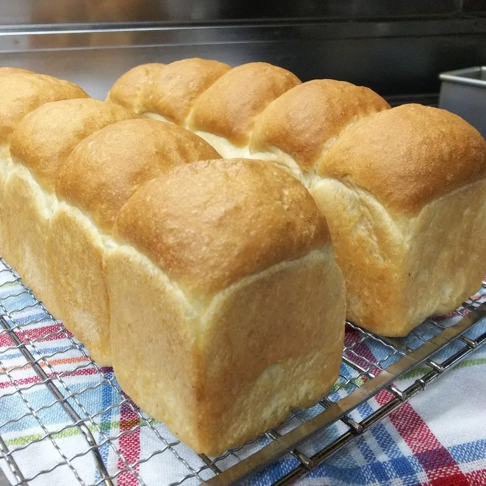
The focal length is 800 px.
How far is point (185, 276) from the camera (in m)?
0.393
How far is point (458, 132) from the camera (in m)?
0.525
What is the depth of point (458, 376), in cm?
51.9
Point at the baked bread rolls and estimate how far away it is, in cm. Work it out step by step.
Position in the image: (225, 301)
Opposite edges: (220, 159), (227, 447)
Size in pixels = sqrt((227 - 220)^2 + (447 - 159)^2) = 288 px
Physical size: about 15.0 cm
Depth = focal length * physical size / size in pixels = 800 * 15.0 / 288 = 41.7 cm
